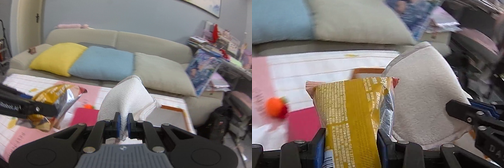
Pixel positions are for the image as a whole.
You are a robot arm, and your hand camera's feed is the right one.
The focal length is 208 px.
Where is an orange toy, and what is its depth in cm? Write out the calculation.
Position in the image: (276, 108)
Edge pixels: (276, 97), (276, 119)
Apparent span = 119 - 97 = 22 px
Real span ≈ 4.7 cm
Depth = focal length × real span / apparent span = 208 × 4.7 / 22 = 44.4 cm
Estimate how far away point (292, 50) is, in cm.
66.4
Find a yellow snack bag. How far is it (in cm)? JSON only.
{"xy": [353, 121], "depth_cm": 13.0}
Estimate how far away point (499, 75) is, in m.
1.431
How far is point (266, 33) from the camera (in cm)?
59.3
